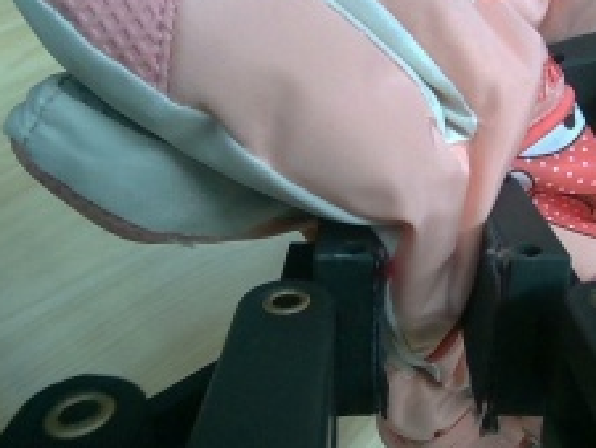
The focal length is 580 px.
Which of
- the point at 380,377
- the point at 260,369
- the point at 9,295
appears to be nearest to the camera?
the point at 260,369

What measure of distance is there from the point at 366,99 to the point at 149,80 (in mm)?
27

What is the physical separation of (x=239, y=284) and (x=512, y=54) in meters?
0.214

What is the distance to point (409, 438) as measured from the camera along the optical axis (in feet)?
0.369

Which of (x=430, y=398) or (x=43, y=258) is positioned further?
(x=43, y=258)

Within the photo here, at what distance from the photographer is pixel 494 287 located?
77 mm

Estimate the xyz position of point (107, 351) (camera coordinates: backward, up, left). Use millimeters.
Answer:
(-257, -54, 80)

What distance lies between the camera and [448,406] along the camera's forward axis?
0.331 feet

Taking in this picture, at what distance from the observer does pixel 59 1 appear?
68 millimetres

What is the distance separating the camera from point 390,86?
76 mm

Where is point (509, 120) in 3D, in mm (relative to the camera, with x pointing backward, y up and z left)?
(-82, 15, -32)

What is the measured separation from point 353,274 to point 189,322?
0.199 m

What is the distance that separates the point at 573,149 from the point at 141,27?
2.77 inches

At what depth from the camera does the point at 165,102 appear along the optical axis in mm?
72

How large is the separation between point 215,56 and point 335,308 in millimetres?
35

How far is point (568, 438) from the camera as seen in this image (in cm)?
7.3

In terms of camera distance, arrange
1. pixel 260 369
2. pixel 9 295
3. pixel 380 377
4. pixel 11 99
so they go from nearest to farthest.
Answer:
pixel 260 369, pixel 380 377, pixel 9 295, pixel 11 99

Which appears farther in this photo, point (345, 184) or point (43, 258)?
point (43, 258)

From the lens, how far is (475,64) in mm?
78

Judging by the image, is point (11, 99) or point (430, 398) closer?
point (430, 398)

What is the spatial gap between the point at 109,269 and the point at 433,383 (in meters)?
0.204

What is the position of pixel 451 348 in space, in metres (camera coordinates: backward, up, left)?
(-0.096, -0.021, -0.026)

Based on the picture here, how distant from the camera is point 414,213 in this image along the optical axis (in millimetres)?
82
